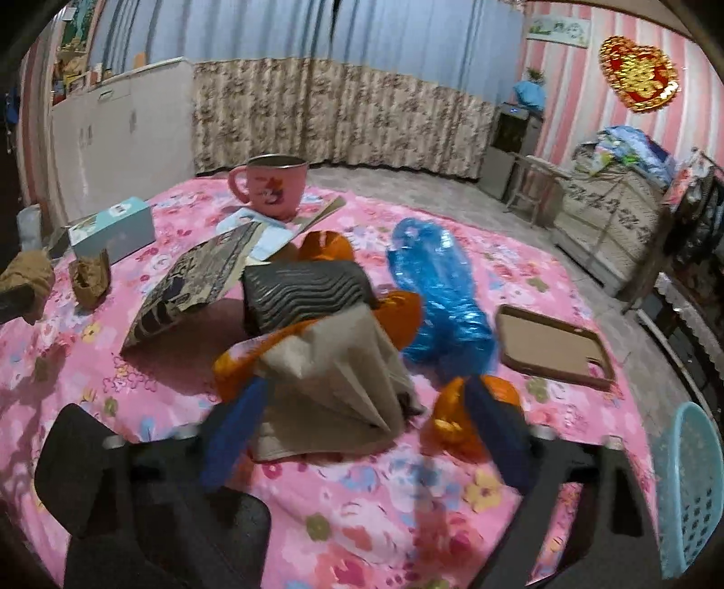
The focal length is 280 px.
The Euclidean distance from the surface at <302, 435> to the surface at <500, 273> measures 0.283 m.
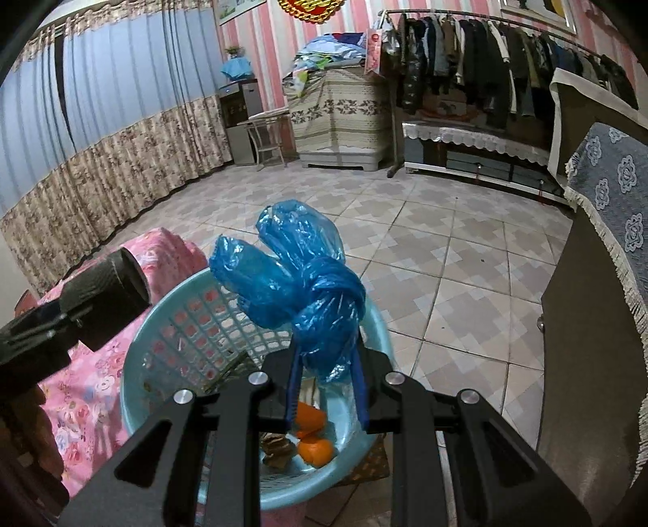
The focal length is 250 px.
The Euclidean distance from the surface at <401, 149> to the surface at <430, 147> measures 0.327 m.
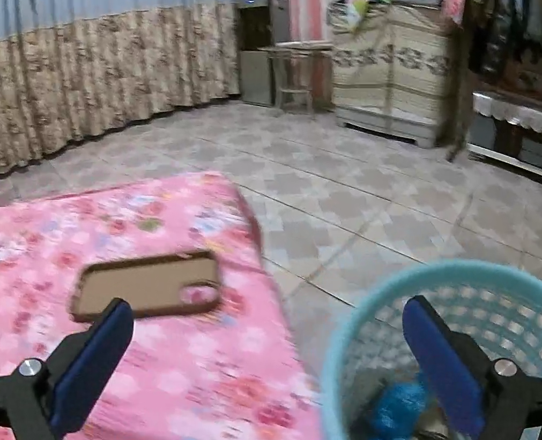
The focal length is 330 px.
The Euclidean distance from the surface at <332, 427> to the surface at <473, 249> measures 1.107 m.
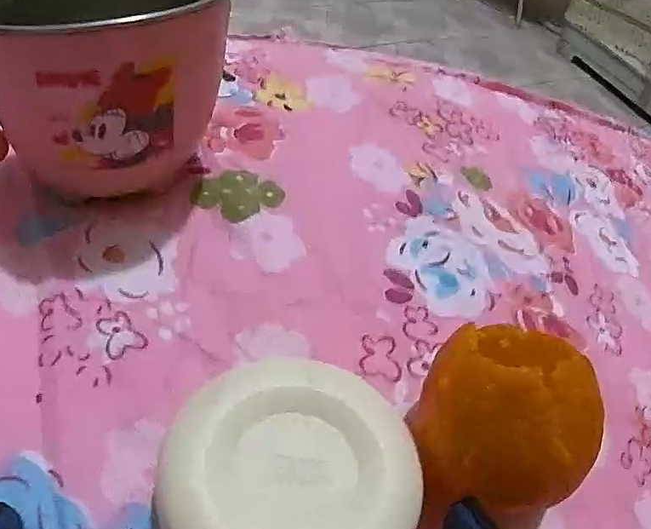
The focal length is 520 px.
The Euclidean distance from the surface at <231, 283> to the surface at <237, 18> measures 1.481 m.
